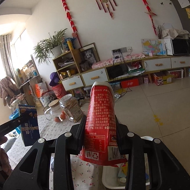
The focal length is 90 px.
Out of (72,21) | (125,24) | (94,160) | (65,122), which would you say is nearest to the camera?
(94,160)

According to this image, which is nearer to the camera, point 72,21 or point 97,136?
point 97,136

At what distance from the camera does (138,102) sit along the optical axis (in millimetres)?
940

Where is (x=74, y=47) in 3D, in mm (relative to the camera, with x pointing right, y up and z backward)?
(-358, 813, -1380)

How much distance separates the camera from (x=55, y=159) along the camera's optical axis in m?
0.047

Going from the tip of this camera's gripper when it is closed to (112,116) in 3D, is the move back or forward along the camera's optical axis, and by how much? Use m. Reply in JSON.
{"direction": "back", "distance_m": 0.036}

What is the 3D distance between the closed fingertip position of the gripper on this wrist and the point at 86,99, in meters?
1.307

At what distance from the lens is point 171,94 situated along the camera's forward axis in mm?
804

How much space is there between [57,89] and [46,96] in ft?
1.427

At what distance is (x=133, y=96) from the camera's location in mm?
1087

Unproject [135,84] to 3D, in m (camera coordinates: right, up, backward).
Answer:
(0.612, 0.165, -1.269)

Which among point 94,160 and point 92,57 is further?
point 92,57

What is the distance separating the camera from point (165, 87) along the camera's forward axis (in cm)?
96.3

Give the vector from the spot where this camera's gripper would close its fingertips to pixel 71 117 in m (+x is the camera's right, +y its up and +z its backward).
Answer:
(-0.143, -0.094, -0.376)

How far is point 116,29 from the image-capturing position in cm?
112.7

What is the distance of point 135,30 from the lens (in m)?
1.051

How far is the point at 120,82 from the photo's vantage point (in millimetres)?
1316

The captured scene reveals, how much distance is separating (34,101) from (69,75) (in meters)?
1.568

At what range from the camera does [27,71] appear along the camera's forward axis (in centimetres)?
199.7

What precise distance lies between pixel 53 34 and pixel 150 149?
1.950 metres

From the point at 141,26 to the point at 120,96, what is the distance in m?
1.188

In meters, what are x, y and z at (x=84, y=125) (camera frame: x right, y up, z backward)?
(-0.012, -0.034, -0.095)

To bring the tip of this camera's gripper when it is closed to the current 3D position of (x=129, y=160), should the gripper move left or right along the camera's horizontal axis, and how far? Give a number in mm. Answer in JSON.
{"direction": "right", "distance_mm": 17}

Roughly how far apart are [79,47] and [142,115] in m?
1.403

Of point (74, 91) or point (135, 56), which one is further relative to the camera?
point (74, 91)

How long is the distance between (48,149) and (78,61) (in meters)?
1.425

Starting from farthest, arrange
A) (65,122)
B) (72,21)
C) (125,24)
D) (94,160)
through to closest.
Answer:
(72,21)
(125,24)
(65,122)
(94,160)
